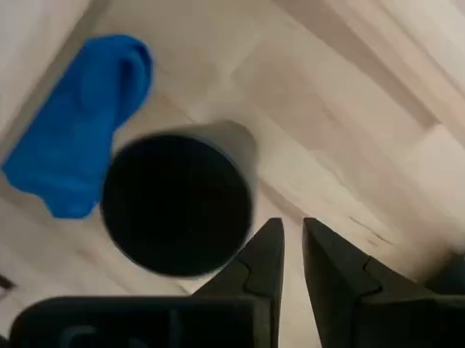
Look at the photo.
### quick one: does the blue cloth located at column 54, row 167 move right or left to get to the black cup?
Right

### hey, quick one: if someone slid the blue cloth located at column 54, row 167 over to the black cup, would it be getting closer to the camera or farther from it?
Closer

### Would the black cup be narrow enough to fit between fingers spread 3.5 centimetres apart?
No

